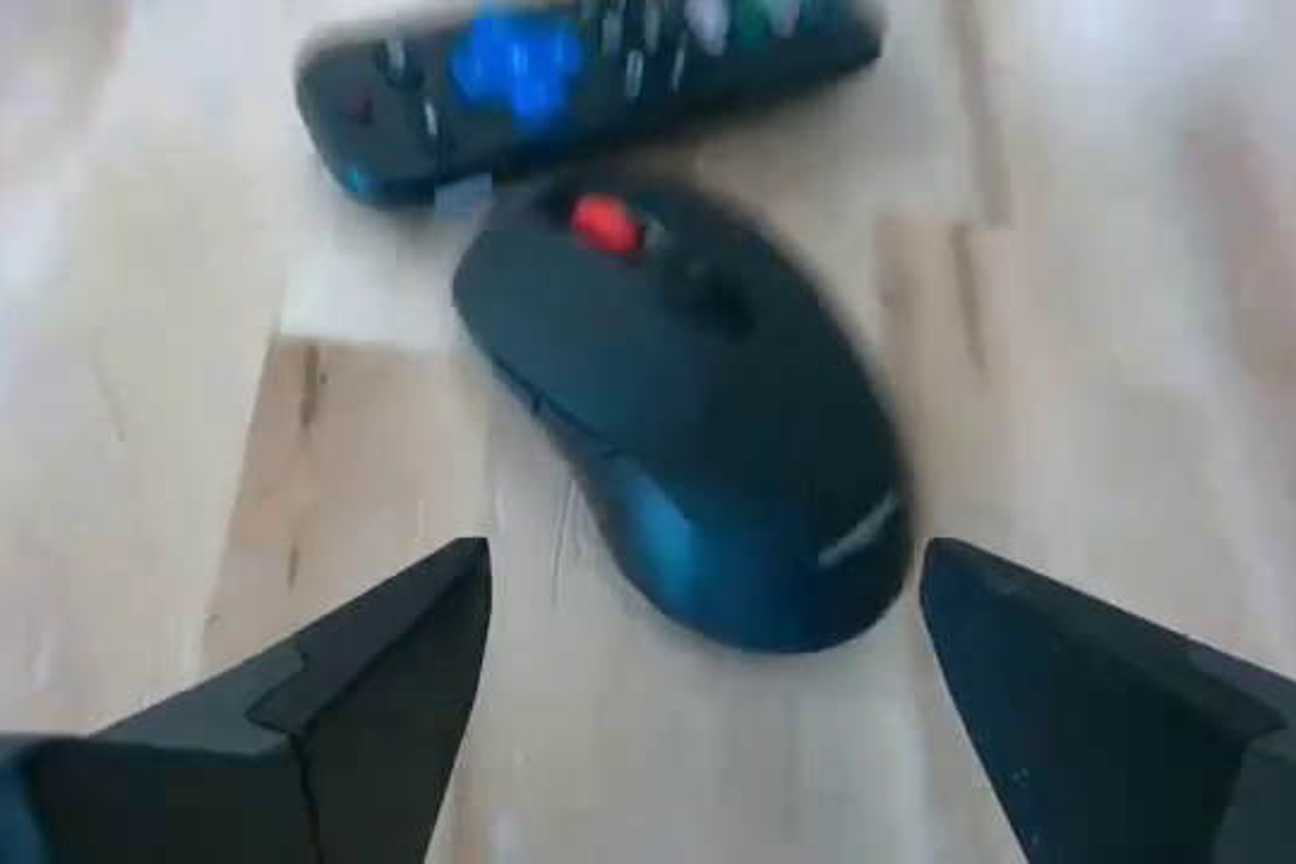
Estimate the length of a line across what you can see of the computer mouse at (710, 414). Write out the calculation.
True size ≈ 10.4 cm
Endpoints: (560, 182), (852, 634)
Size in the image = √((852 - 560)² + (634 - 182)²) = 538 px
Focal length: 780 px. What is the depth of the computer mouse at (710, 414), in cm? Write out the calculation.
Distance from the camera = focal length × true size / size in the image = 780 × 10.4 / 538 = 15.1 cm
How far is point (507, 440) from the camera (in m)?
0.156
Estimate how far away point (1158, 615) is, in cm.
17.3
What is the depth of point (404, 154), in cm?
15.4
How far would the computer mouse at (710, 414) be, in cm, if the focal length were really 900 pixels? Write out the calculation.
Distance from the camera = focal length × true size / size in the image = 900 × 10.4 / 538 = 17.4 cm
